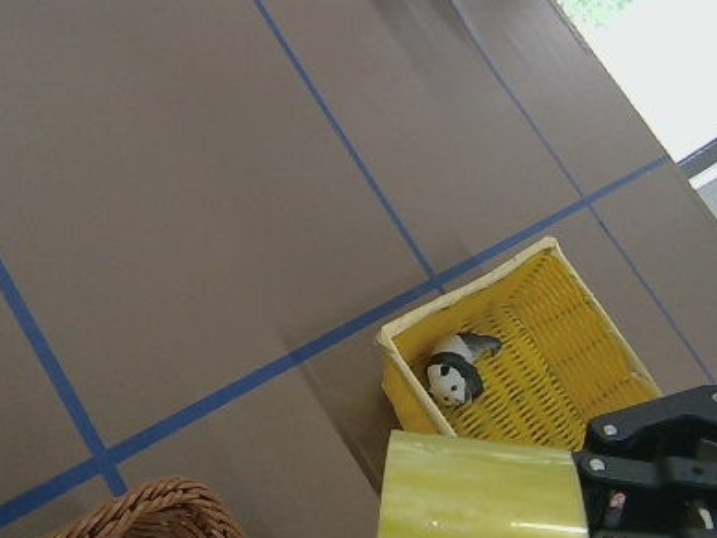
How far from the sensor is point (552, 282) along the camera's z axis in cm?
81.5

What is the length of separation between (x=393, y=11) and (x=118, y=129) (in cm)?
50.8

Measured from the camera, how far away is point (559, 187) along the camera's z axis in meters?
1.08

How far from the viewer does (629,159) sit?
129.5cm

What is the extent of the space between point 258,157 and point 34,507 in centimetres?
35.7

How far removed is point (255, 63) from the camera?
0.78m

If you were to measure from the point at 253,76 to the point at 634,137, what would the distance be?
80.1 centimetres

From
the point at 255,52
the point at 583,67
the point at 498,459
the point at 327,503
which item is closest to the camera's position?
the point at 498,459

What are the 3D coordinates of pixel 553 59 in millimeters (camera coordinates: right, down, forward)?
(294, -317, 1304)

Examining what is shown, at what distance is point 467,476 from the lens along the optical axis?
0.23 metres

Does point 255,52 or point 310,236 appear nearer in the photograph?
point 310,236

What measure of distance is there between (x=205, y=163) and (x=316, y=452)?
0.24m

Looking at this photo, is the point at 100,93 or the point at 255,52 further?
the point at 255,52

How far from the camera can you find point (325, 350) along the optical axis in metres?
0.65

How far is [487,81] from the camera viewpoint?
1101 millimetres

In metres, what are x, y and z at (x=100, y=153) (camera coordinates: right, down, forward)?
(-0.183, -0.082, 0.593)

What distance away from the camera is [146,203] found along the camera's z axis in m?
0.60

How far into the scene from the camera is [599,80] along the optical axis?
4.578ft

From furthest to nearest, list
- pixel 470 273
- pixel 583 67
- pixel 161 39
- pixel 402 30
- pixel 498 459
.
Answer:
1. pixel 583 67
2. pixel 402 30
3. pixel 470 273
4. pixel 161 39
5. pixel 498 459

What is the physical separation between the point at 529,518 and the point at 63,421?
1.077 ft

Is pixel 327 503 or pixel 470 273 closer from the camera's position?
pixel 327 503

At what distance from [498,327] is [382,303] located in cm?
13.3

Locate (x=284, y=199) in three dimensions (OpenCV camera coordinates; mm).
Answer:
(-61, -58, 707)
